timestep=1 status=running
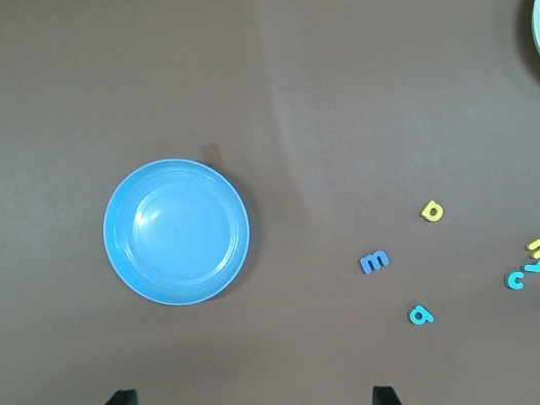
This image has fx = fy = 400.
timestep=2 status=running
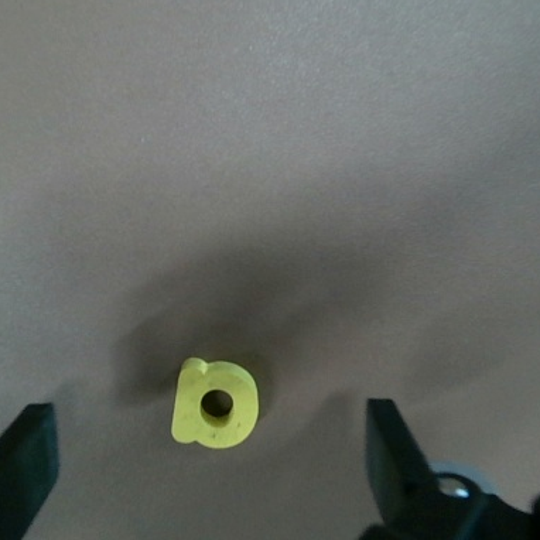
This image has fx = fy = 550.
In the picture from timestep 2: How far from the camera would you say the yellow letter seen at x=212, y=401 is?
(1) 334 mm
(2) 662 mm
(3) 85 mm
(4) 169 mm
4
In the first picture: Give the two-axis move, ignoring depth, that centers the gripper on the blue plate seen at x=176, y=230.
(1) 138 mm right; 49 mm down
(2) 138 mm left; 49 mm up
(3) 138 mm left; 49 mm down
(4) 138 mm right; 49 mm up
2
